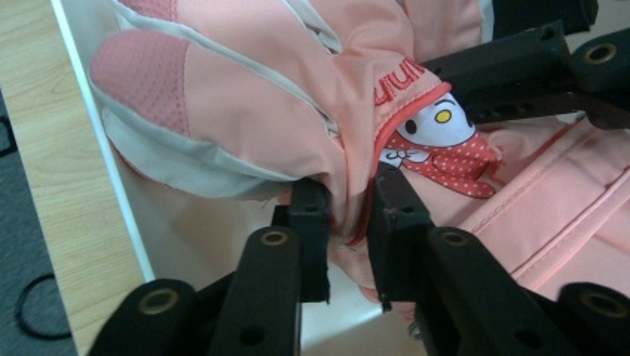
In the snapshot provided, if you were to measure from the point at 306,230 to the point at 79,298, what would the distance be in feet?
0.681

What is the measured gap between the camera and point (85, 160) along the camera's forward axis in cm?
22.1

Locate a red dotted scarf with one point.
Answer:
(462, 156)

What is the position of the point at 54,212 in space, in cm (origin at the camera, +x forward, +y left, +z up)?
(21.5, 17.5, -2.4)

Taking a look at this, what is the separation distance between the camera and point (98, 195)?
0.713 ft

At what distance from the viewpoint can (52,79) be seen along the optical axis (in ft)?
0.753

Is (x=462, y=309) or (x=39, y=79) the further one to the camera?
(x=39, y=79)

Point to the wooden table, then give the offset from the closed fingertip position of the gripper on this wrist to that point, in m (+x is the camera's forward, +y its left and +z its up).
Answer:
(52, 149), offset (0.109, 0.192, 0.026)

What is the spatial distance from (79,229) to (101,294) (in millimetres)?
46

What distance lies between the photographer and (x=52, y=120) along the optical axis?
22.4 cm

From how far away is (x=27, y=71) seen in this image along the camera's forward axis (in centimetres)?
22.9

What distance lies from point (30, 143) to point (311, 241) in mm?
246

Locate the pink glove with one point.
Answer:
(254, 111)

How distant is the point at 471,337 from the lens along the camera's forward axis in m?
0.047

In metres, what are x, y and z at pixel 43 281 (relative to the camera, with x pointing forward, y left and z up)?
(0.796, 0.673, -0.259)

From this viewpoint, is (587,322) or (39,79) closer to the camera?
(587,322)

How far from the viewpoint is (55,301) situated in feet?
2.574

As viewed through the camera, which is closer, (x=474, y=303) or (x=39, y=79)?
(x=474, y=303)

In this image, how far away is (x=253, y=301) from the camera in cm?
5.3

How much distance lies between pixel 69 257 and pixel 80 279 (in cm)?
1.7
